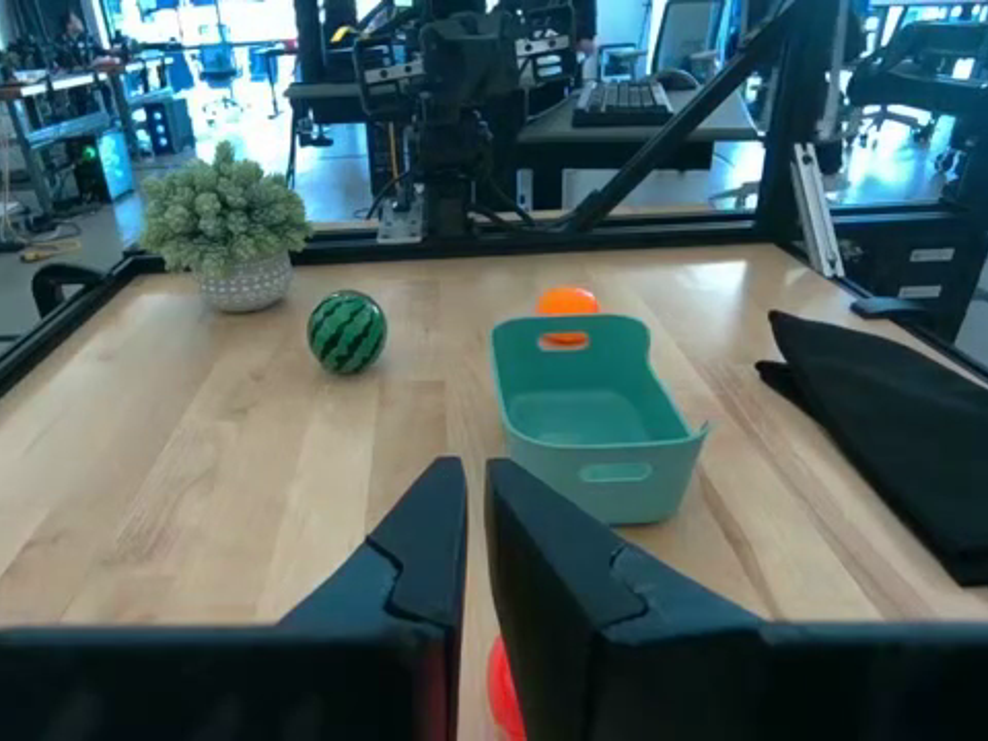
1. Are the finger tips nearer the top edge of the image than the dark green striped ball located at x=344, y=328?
No
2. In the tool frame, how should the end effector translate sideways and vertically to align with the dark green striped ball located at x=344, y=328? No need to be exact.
Left by 6 centimeters, then down by 8 centimeters
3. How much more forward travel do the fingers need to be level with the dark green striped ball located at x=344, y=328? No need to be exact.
38 centimeters
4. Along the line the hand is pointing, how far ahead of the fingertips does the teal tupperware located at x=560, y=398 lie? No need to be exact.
33 centimeters
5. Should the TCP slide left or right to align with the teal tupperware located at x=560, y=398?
Right
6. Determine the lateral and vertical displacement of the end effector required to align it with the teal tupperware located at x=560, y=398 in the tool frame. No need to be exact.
Right by 9 centimeters, then down by 11 centimeters
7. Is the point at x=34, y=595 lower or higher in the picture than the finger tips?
Lower
